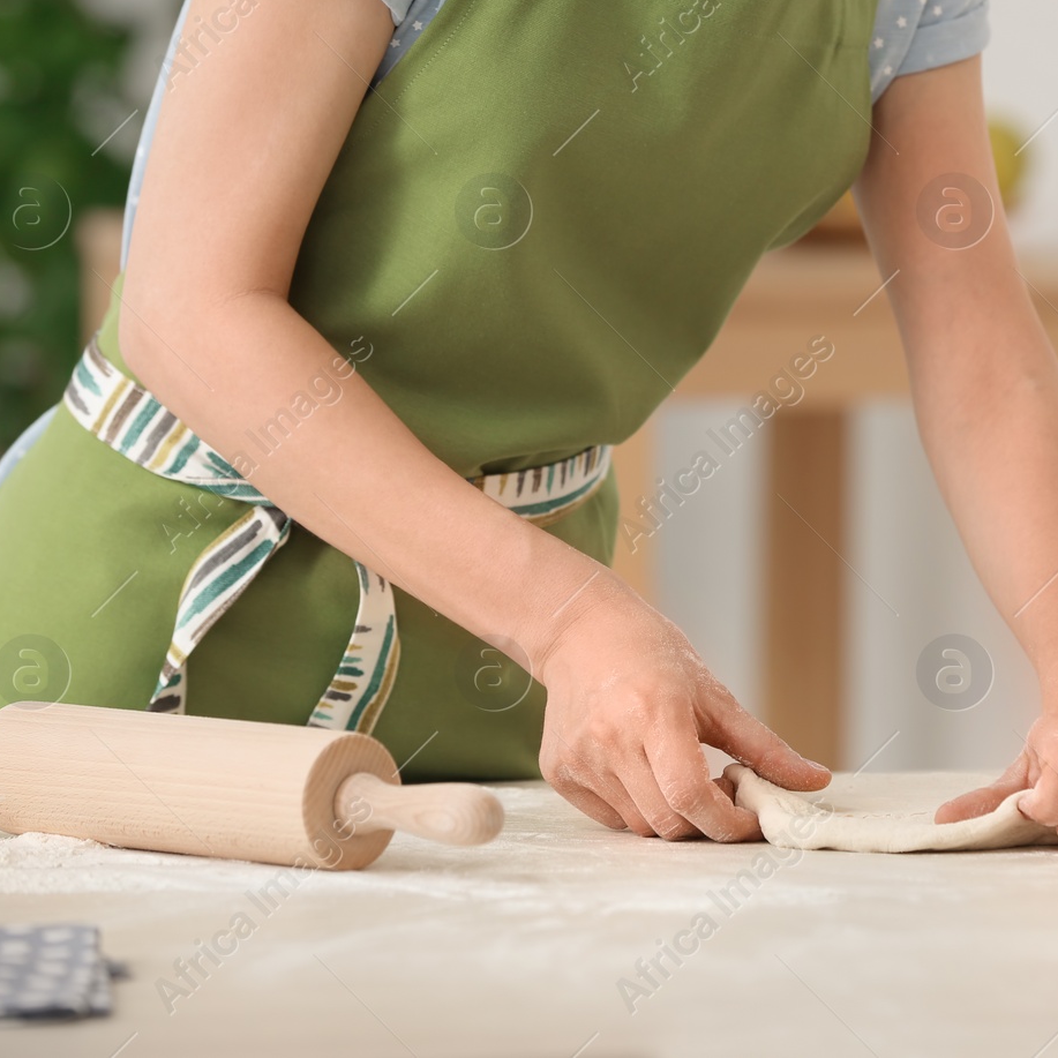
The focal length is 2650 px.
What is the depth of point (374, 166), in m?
1.667
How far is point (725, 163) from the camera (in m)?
1.735
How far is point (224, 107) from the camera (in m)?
1.557
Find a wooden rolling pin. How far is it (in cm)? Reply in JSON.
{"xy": [189, 787], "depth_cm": 137.8}
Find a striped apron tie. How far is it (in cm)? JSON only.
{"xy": [271, 532], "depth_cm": 169.6}
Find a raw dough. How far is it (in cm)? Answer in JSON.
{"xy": [902, 826], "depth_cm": 146.5}
